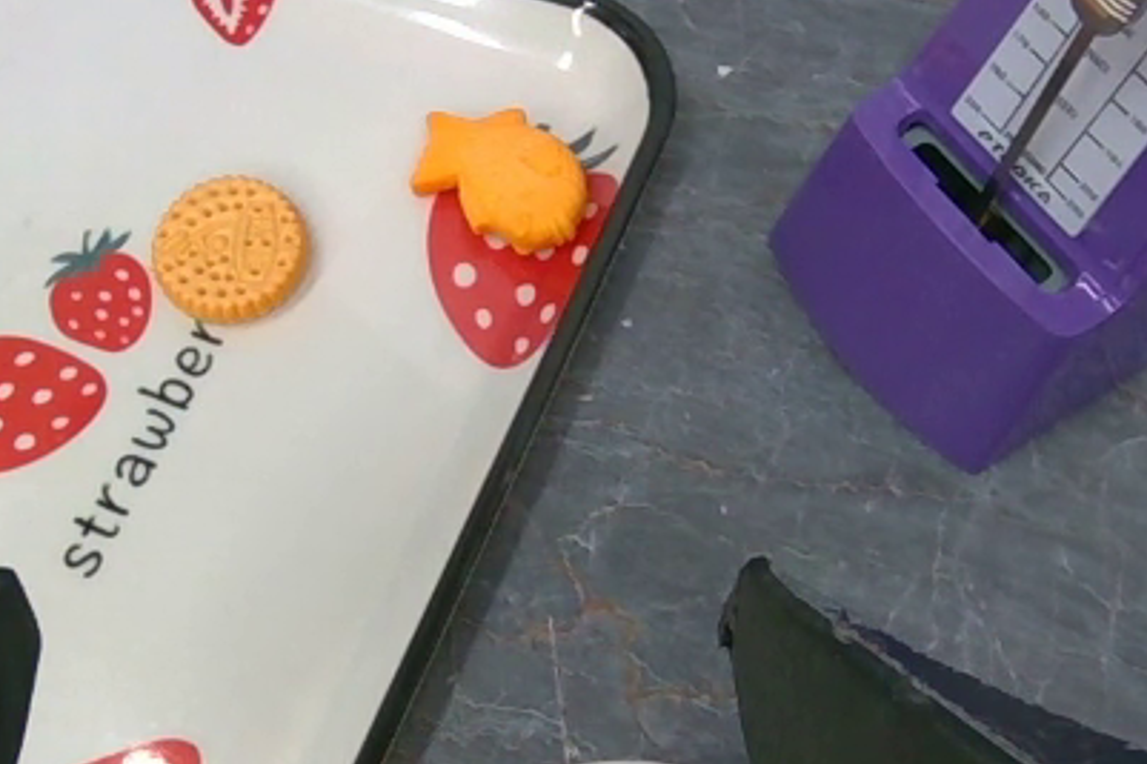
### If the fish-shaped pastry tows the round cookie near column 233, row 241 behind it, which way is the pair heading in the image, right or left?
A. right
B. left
A. right

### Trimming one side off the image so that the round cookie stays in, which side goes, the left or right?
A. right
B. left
A. right

